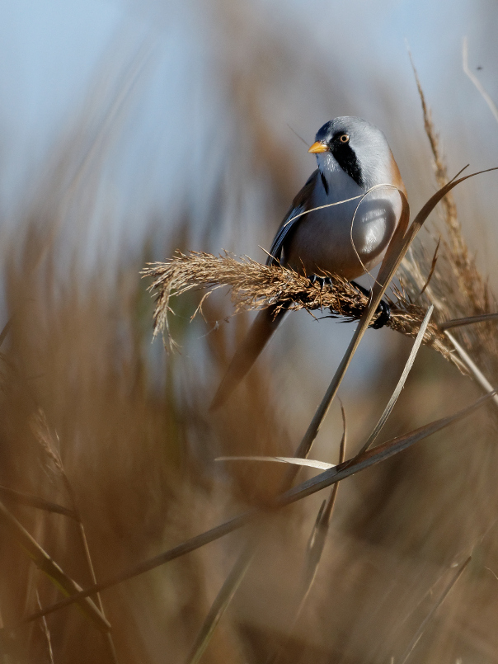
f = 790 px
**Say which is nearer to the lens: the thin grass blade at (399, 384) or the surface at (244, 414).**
thin grass blade at (399, 384)

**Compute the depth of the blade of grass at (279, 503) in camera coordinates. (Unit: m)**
0.328

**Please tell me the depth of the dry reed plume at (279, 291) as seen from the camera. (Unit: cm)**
36.8

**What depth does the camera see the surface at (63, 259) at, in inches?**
15.2

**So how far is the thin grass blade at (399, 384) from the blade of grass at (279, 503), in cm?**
7.0

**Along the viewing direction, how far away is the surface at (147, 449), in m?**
0.361

